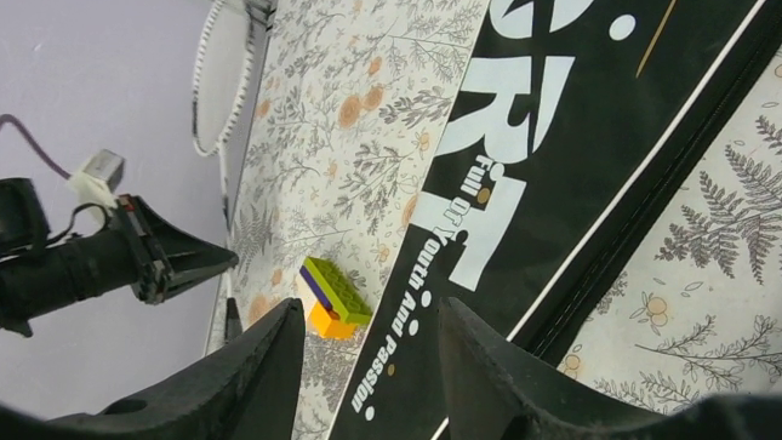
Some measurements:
Is the black bag at (633,35) left or right of the gripper, and by how much, in inches? Leave out the unit. Positive means right.
+6.3
depth from camera for the black bag at (633,35)
Answer in inches. Leave out the unit.
12.5
